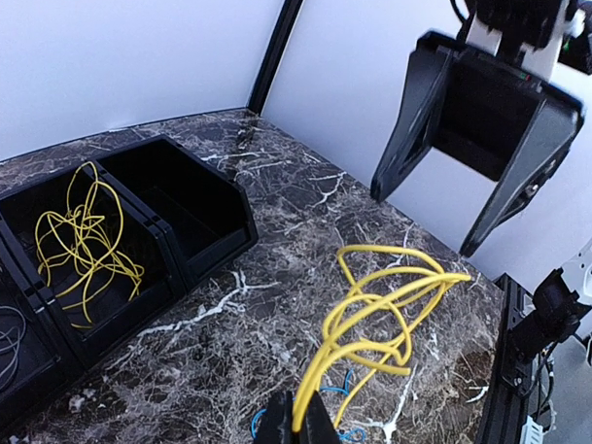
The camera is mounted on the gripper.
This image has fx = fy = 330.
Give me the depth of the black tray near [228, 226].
Roughly 39.2cm from the viewpoint.
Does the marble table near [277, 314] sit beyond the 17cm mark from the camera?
yes
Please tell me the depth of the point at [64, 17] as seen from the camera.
That's 33.5cm.
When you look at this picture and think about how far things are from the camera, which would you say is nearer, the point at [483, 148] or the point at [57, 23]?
Going with the point at [483, 148].
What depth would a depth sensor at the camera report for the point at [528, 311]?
The point at [528, 311] sits about 53.8cm away.
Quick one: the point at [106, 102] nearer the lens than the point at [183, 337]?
no
